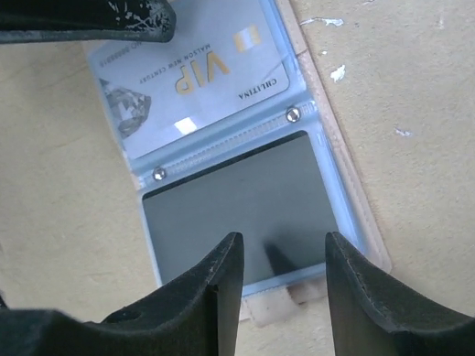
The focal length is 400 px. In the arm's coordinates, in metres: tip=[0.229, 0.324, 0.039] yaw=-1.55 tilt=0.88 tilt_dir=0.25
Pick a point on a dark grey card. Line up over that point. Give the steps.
Dark grey card: at (259, 197)
Where the gripper would land: (299, 230)
Error right in the picture ≈ -0.019 m
Error up in the picture ≈ 0.014 m
Picture right, in the arm's axes = (cos(yaw), sin(yaw)) = (cos(-1.55), sin(-1.55)) = (0.021, -1.000)
Picture up, in the arm's axes = (-sin(yaw), cos(yaw)) = (1.000, 0.021)
Move = error right × picture right + error up × picture up = -0.019 × (0.021, -1.000) + 0.014 × (1.000, 0.021) = (0.014, 0.019) m
Target = tip + move = (0.229, 0.324) + (0.014, 0.019) = (0.243, 0.343) m
Length of the move = √(0.014² + 0.019²) = 0.024 m
Already lined up (within 0.02 m)? 0.024 ≥ 0.02, so no
